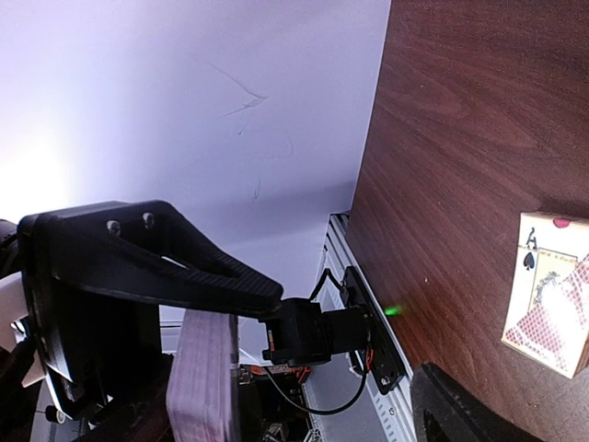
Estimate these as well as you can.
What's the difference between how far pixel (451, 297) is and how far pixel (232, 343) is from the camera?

18.4cm

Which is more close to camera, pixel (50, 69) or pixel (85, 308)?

pixel (85, 308)

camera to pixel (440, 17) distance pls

23.9cm

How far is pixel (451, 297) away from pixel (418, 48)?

25.7cm

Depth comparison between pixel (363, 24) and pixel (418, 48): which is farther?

pixel (363, 24)

